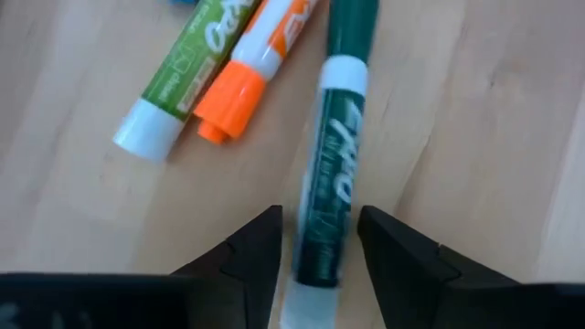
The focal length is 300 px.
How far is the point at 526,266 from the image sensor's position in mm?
104

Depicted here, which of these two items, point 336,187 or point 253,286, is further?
point 336,187

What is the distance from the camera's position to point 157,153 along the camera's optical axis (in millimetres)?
105

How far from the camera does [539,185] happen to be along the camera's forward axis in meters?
0.106

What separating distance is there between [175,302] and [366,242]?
0.239ft

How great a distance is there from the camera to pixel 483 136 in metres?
0.109

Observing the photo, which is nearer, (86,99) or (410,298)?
(410,298)

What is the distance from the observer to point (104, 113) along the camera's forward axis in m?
0.119

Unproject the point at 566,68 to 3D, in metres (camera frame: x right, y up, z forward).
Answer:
(0.101, 0.037, 0.110)

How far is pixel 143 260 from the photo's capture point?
0.112 metres

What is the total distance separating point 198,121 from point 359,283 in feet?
0.283

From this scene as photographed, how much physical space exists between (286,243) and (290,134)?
0.041m

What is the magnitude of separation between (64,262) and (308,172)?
0.101 m

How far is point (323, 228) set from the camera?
9.3cm

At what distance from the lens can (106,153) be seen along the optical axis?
11.7 centimetres

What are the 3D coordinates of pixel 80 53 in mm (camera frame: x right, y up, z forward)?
(-89, 47, 122)

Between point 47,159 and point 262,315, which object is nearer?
point 262,315

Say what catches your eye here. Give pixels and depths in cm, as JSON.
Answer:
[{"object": "dark green marker", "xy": [334, 174], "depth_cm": 9.4}, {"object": "light green marker", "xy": [183, 78], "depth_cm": 10.2}]
